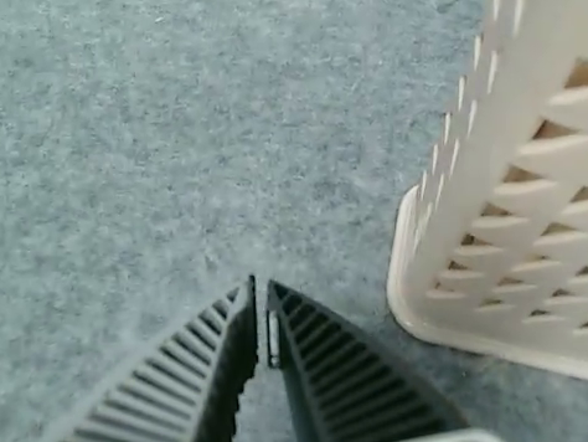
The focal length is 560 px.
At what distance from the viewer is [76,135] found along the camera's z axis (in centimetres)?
22.4

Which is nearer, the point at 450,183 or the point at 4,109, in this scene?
the point at 450,183

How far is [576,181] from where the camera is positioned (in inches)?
4.36

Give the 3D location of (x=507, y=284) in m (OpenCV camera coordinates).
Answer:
(0.059, 0.017, 0.153)

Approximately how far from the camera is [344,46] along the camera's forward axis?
0.828ft

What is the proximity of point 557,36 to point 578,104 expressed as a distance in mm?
14

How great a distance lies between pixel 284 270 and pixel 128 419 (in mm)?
115

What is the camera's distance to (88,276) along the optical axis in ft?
0.643

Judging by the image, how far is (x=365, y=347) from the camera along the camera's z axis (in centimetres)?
10.4

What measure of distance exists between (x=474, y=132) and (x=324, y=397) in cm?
6.2

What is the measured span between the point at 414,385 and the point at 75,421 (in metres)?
0.053

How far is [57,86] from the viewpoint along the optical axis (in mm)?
237

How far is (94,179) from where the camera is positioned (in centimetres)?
21.5

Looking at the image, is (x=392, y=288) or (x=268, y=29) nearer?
(x=392, y=288)

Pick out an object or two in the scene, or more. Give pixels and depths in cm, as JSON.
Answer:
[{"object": "basket wall", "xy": [558, 210], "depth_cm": 11.9}]

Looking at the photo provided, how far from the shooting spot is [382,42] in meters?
0.255

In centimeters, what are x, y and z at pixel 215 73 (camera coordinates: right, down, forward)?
(-3.4, -6.4, 24.3)

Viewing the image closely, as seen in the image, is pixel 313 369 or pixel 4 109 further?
pixel 4 109
